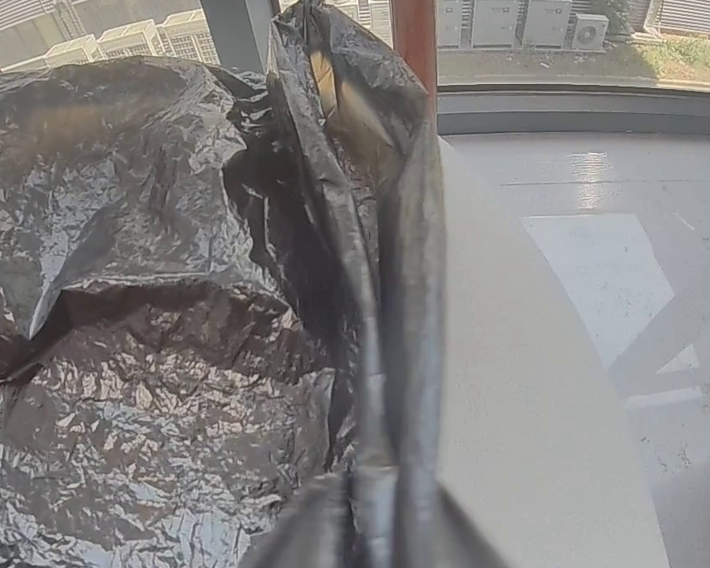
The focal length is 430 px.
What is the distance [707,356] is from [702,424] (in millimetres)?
106

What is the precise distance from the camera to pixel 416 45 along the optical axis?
0.796 ft

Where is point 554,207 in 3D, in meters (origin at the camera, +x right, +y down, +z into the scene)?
(0.332, -0.124, 0.670)

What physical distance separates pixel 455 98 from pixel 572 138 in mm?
237

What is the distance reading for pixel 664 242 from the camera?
0.618 meters

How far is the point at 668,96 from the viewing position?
0.734 meters

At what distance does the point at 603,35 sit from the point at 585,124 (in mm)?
173

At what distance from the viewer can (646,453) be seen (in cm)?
45.5

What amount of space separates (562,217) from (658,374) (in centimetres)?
28.8

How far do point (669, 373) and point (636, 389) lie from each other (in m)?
0.062

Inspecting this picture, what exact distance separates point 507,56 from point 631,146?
1.042 feet

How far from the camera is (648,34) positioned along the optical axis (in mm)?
636

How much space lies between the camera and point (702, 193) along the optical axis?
674 millimetres

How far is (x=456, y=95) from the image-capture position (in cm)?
74.9

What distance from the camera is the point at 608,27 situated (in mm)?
633

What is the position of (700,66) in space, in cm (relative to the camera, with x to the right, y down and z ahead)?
(72.0, -44.3, 68.0)

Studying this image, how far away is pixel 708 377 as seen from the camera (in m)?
0.493

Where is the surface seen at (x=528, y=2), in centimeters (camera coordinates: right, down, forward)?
(29.0, -46.7, 60.6)
